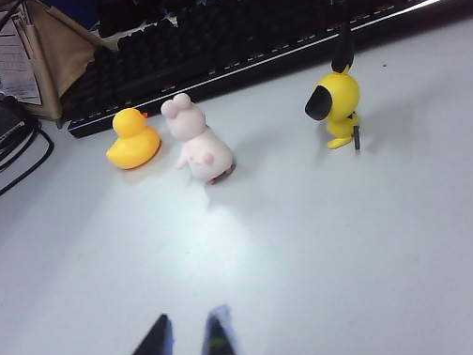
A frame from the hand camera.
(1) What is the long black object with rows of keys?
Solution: A computer keyboard
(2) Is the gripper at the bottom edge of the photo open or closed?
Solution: The gripper appears to be open, as there is a gap between its two blurred tips.
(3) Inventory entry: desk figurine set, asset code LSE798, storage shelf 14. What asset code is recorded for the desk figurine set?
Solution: The recorded asset code is LSE798.
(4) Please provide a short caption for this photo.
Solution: Three small toy figures stand on a pale desk in a robot's workspace.
(5) Right or left: which way to slide the gripper toward the duck @ 131,138?
Solution: left
(6) In this image, is the pink rabbit @ 198,149 less than 29 cm from the tips of the fingers? True or false?
Solution: true
